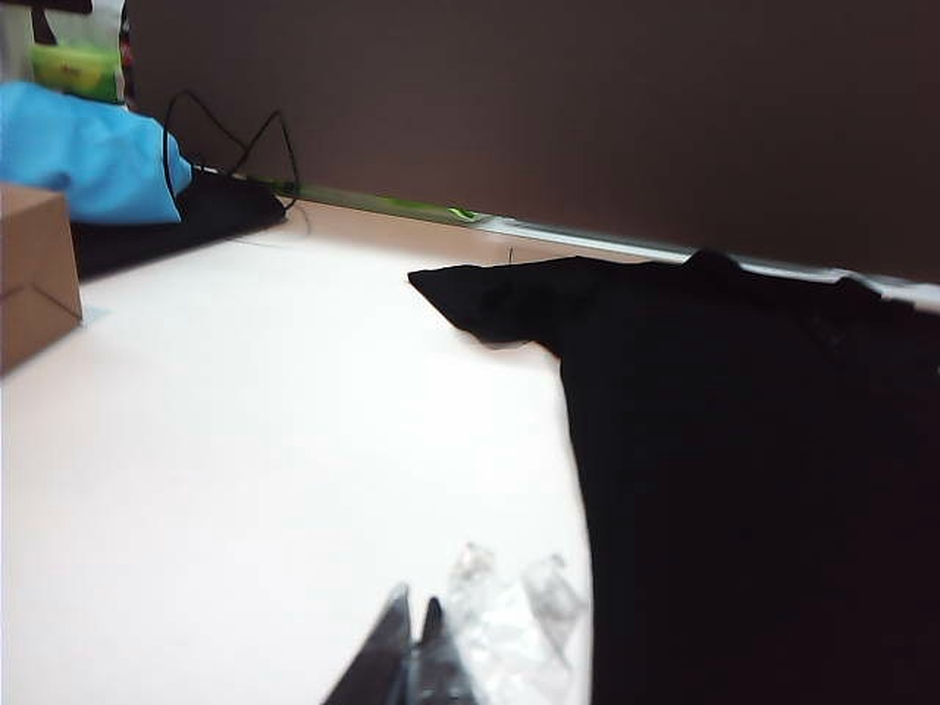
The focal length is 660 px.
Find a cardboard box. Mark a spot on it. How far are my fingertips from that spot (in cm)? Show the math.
Where the fingertips would meet: at (417, 621), depth ≈ 9.5 cm
Cardboard box: at (34, 270), depth ≈ 40.3 cm
Forward = object depth - fingertip depth = 40.3 - 9.5 = 30.8 cm
Right of the fingertips ≈ -26.1 cm
Down from the fingertips ≈ -8.8 cm
Total distance = √(forward² + right² + down²) = √(30.8² + (-26.1)² + (-8.8)²) = 41.3 cm
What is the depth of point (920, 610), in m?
0.319
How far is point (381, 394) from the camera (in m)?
0.432
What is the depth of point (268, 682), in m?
0.251
